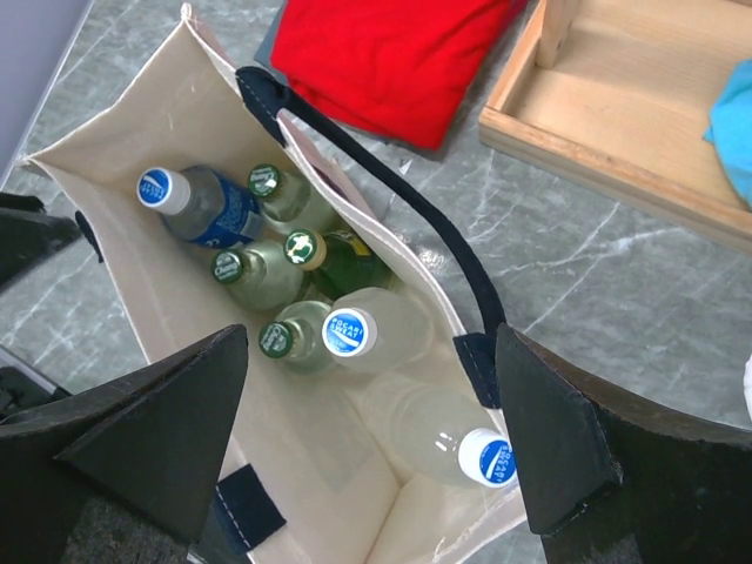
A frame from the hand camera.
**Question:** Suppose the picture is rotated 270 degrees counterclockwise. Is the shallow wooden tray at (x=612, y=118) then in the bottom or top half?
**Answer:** bottom

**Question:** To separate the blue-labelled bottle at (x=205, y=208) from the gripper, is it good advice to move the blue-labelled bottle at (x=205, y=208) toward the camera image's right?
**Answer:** no

